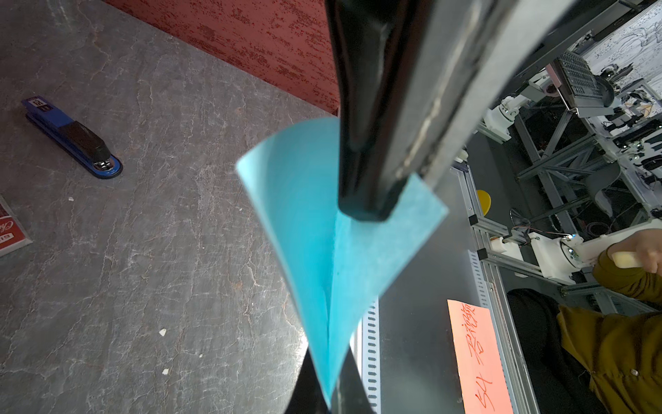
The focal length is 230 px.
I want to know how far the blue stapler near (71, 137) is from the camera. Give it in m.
0.352 m
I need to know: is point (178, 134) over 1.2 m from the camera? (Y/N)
N
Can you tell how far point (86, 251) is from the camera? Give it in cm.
34.3 cm
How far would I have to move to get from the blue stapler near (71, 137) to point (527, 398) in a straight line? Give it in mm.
1041 mm
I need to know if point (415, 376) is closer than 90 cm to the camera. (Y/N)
Y
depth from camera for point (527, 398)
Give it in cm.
55.9 cm
